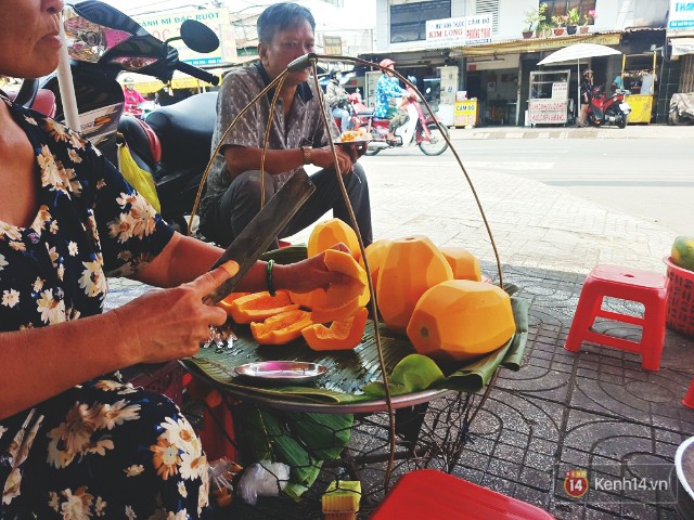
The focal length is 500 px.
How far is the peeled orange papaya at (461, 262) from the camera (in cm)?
157.0
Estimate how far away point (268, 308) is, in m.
1.530
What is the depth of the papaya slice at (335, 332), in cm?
135.5
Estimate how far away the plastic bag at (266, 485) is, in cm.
157.3
